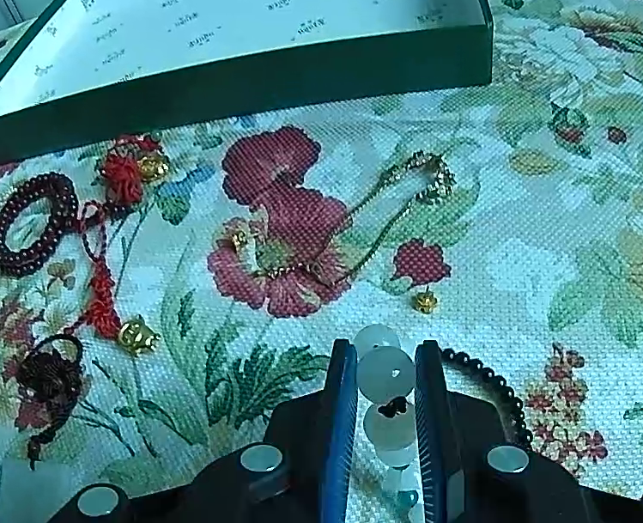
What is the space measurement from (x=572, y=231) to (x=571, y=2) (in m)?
0.186

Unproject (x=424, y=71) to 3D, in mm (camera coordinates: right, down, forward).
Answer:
(48, -90, 235)

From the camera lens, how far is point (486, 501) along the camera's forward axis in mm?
73

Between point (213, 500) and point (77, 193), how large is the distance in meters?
0.232

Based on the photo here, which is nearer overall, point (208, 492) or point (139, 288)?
point (208, 492)

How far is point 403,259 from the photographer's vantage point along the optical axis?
19.3 centimetres

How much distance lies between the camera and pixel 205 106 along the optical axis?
25.9cm

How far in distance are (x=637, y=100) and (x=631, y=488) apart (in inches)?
7.19

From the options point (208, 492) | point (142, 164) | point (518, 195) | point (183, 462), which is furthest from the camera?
point (142, 164)

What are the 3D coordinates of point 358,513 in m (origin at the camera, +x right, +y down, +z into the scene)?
(0.009, 0.075, 0.146)

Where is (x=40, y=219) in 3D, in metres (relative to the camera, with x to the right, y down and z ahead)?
(-0.154, -0.020, 0.259)

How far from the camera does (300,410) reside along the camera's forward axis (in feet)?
0.325

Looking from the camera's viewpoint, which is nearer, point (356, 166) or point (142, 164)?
point (356, 166)

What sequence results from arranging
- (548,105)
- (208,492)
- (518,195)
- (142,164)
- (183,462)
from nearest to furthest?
1. (208,492)
2. (183,462)
3. (518,195)
4. (548,105)
5. (142,164)

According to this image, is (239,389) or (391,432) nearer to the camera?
(391,432)

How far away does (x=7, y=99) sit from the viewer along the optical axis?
0.329 metres

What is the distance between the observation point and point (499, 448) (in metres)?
0.080

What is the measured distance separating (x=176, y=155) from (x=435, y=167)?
0.130m

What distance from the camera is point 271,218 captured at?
220mm

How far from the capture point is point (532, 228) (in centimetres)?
18.9

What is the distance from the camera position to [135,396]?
0.185 meters
